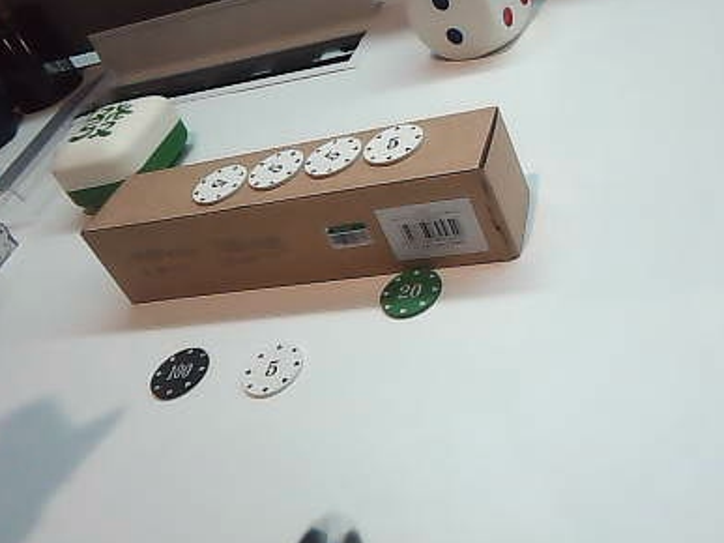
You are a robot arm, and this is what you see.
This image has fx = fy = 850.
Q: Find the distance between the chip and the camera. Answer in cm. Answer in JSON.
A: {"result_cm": 50.3}
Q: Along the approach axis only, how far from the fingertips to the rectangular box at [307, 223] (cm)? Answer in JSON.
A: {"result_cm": 37.3}
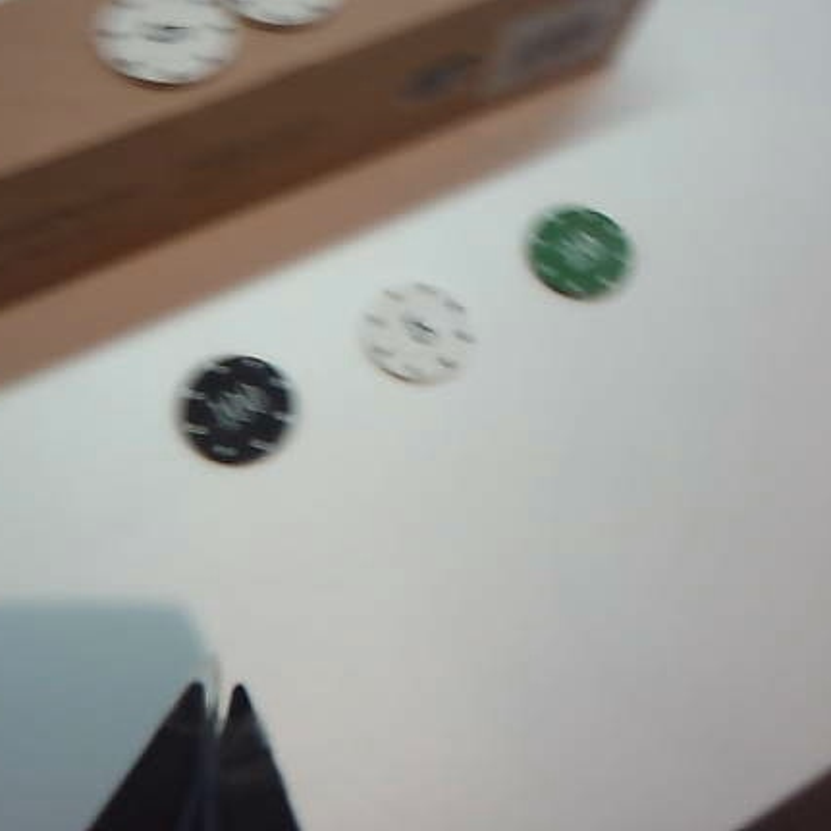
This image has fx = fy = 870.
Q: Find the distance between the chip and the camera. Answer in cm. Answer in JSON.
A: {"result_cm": 32.7}
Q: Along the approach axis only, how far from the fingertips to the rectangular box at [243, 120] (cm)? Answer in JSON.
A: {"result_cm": 21.5}
